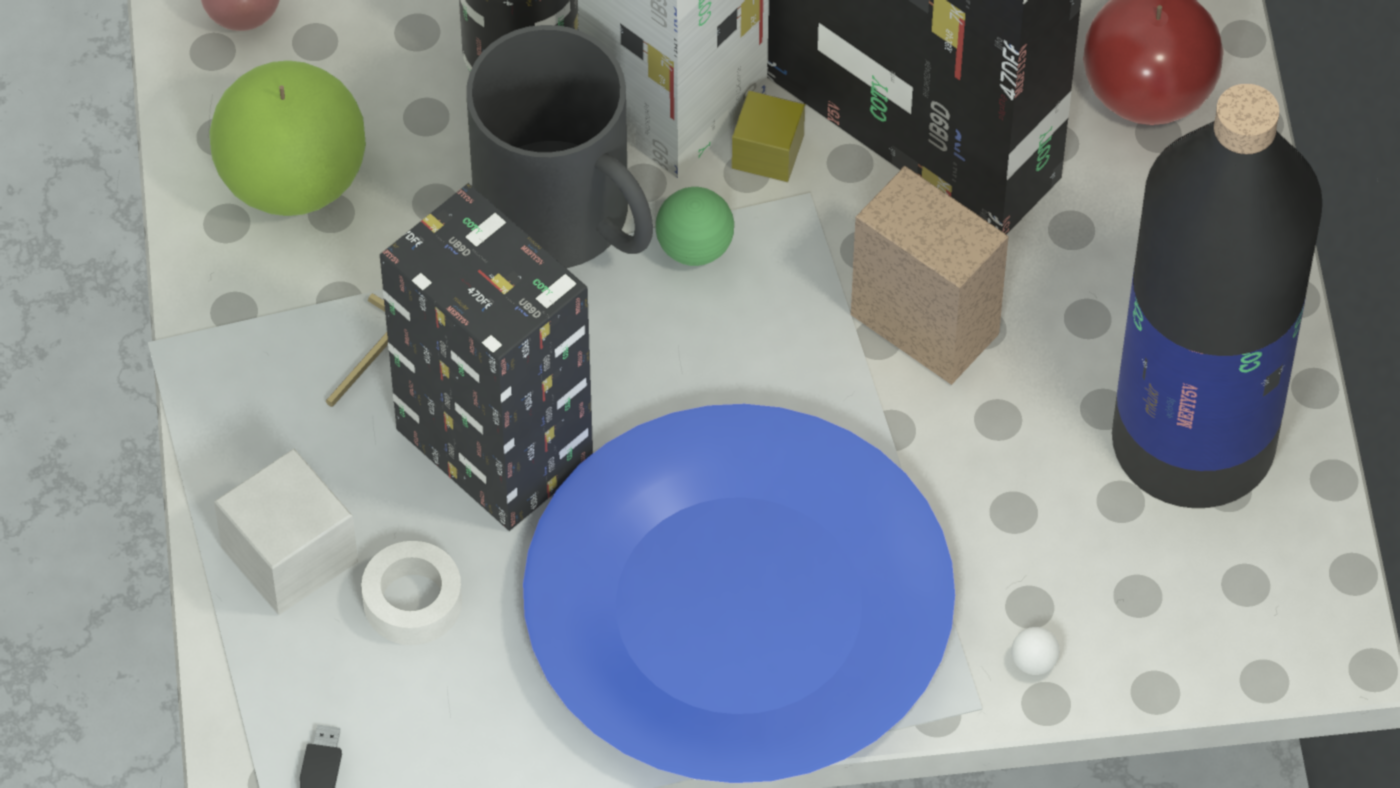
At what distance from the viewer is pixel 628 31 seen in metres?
2.762

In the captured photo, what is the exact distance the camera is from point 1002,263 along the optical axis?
272.4cm

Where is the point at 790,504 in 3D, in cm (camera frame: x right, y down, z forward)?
(4.8, 5.8, 273.1)

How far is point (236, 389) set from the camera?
2.773m

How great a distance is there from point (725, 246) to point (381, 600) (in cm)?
28.0

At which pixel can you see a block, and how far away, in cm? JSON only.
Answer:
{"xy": [286, 531], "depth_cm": 266.9}

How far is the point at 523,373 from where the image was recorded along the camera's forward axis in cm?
261.0

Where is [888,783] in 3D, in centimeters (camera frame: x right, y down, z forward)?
(12.8, 26.4, 351.7)

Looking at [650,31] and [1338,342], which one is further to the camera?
[1338,342]

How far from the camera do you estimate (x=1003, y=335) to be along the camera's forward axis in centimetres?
279.2

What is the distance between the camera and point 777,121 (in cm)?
282.4

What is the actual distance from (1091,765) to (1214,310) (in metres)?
1.000

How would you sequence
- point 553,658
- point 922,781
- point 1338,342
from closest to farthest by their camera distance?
point 553,658, point 1338,342, point 922,781

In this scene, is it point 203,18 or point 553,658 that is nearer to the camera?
point 553,658

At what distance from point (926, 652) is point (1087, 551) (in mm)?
114

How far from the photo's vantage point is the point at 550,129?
284.0 cm

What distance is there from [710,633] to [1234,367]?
1.010 ft

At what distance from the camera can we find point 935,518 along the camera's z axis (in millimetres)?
2709
